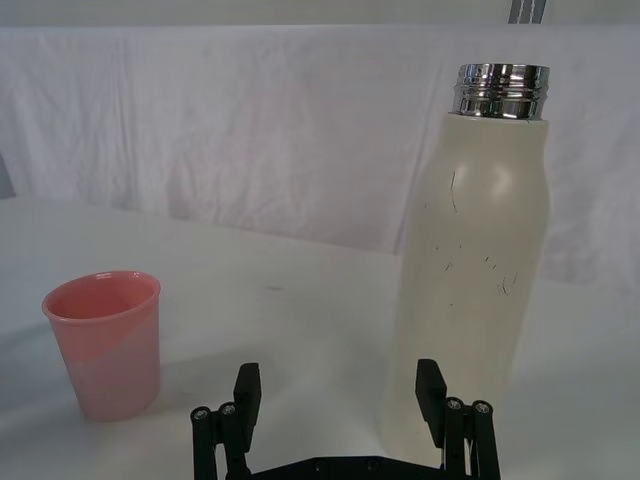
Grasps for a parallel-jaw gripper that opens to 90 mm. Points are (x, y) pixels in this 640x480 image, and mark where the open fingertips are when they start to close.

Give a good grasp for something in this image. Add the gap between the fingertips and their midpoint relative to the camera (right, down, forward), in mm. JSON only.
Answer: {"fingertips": [[30, 350], [180, 315]], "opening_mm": 89, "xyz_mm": [-142, 57, 262]}

